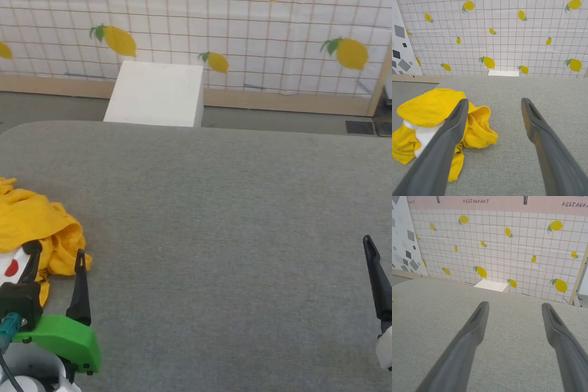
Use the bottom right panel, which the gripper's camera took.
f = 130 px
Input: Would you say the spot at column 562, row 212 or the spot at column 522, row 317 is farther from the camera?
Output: spot at column 562, row 212
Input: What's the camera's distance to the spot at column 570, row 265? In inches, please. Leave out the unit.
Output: 29.5
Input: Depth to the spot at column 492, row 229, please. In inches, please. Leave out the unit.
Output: 34.4
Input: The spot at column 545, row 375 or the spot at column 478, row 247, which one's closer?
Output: spot at column 545, row 375
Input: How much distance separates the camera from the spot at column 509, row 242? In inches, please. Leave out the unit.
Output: 34.0
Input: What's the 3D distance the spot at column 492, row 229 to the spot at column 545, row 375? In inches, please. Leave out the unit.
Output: 34.2
